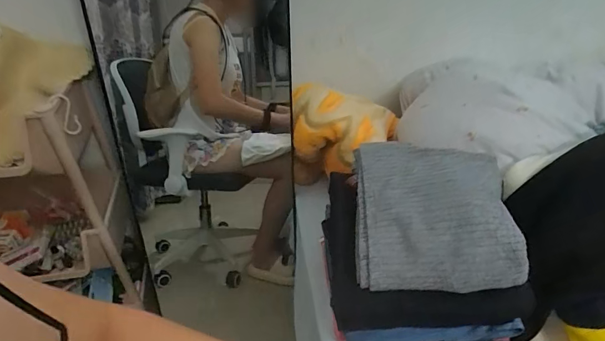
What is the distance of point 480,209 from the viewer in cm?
45.0

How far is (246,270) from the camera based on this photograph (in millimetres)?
1715

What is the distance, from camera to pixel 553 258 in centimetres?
52.5

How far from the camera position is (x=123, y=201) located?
1217mm

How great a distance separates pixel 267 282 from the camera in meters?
1.553

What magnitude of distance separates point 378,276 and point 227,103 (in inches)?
44.24

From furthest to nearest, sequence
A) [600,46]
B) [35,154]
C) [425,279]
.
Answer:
1. [600,46]
2. [35,154]
3. [425,279]

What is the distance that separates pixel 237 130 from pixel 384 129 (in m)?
0.836

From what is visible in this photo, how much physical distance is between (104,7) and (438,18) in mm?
1820

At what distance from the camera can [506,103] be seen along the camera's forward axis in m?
0.634

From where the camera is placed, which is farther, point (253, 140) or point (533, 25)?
point (253, 140)

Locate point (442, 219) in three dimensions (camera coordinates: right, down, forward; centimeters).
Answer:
(17.2, 6.0, 46.0)

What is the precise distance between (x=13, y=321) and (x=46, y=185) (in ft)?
3.069

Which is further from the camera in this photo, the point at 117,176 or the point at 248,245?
the point at 248,245

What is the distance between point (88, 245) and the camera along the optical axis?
87.8cm

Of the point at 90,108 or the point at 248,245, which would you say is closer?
the point at 90,108

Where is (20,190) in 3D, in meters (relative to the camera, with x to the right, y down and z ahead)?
(-0.760, 0.053, 1.009)

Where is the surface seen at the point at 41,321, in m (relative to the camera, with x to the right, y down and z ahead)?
(-0.177, 0.102, 0.254)

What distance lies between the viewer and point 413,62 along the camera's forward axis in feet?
3.697

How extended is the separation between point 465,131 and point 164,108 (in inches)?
46.13

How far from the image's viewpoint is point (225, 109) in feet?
4.775

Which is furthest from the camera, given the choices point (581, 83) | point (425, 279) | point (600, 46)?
point (600, 46)

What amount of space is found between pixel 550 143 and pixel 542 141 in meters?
0.012
